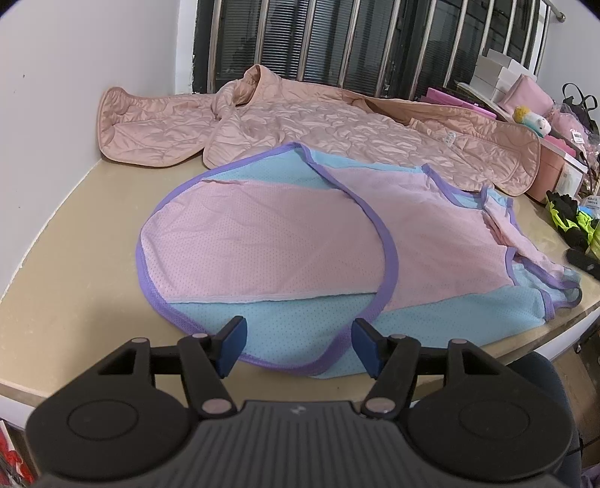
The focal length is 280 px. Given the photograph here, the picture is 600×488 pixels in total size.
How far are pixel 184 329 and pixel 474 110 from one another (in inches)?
34.02

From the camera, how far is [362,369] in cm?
15.9

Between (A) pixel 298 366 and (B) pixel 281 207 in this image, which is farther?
(B) pixel 281 207

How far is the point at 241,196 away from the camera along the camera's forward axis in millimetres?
288

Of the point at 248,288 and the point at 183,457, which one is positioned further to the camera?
the point at 248,288

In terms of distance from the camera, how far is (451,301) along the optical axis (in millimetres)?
207

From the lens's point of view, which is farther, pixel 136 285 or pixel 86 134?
pixel 86 134

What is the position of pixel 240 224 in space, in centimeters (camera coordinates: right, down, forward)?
(-5.3, -2.8, 24.8)

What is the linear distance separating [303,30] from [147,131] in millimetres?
572

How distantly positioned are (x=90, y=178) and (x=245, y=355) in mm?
329

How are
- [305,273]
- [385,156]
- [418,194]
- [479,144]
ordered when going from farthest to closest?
[479,144]
[385,156]
[418,194]
[305,273]

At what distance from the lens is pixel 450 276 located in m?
0.228

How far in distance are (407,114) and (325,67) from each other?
1.012 feet

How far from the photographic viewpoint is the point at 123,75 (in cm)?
35.6

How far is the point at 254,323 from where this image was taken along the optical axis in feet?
0.572

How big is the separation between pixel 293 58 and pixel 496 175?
0.663m

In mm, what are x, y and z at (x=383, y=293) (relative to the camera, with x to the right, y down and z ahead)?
(63, 28, 205)

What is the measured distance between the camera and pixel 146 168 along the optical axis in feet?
1.049

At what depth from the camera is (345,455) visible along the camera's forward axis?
4.3cm

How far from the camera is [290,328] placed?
0.574ft

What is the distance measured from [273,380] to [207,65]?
83.6 cm

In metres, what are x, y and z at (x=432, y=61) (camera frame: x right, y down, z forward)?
(0.468, -0.685, 0.732)

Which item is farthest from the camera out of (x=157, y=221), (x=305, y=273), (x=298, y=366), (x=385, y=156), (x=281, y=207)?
(x=385, y=156)
